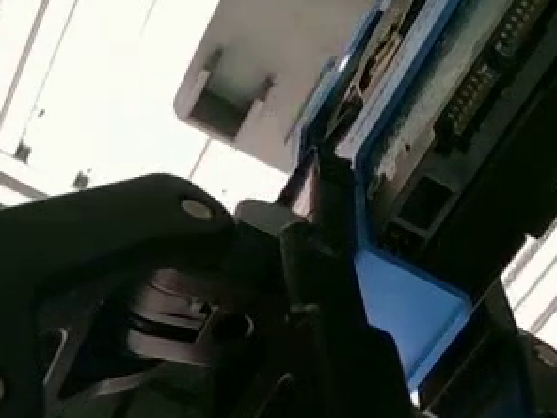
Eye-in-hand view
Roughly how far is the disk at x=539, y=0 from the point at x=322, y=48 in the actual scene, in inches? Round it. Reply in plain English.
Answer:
13 inches
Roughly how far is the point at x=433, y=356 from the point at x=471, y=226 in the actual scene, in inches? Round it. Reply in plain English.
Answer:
1 inch
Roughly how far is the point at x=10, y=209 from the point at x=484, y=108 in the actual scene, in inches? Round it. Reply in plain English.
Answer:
3 inches
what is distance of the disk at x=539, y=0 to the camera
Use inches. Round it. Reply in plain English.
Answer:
That's 4 inches.
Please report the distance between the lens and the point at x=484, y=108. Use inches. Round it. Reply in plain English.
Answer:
Maybe 5 inches.
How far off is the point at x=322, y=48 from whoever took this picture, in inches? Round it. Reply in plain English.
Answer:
It's roughly 17 inches from the lens.
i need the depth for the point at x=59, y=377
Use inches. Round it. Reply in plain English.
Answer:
Looks like 4 inches.
